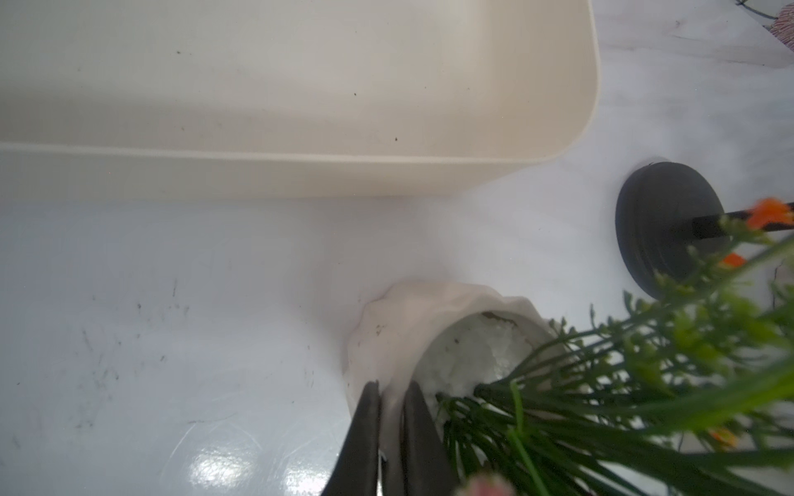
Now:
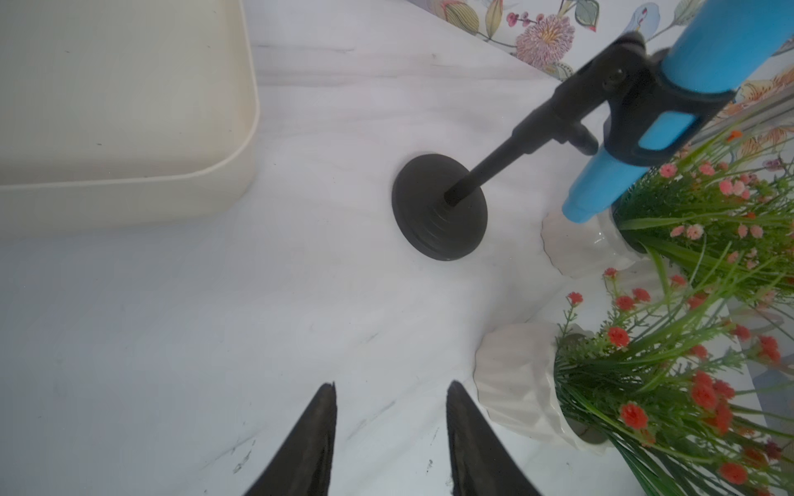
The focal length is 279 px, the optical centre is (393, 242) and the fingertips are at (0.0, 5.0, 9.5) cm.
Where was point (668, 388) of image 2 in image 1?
out of view
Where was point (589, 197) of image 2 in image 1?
out of view
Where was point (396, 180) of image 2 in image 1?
[625, 186]
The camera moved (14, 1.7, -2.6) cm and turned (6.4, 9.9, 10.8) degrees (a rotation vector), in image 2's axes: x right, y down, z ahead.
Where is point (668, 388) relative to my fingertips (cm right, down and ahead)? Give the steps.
Match in image 1: out of view, so can't triangulate
Estimated depth ≈ 15.3 cm
Right of the camera ≈ 15.2 cm
Down from the camera ≈ 7.6 cm
Offset = (right, down, depth) − fingertips = (15.2, 7.6, 15.3) − (0.0, 5.0, 9.5) = (15.2, 2.6, 5.8) cm
Would closing now pinch that exact spot? no
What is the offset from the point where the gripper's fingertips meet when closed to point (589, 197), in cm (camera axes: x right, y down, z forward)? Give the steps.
Match in image 1: out of view, so can't triangulate
Estimated depth ≈ 20.6 cm
Right of the camera ≈ 14.6 cm
Down from the camera ≈ -3.1 cm
Offset = (right, down, depth) − fingertips = (14.6, -3.1, 20.6) − (0.0, 5.0, 9.5) = (14.6, -8.1, 11.1) cm
Would closing now pinch that exact spot? no
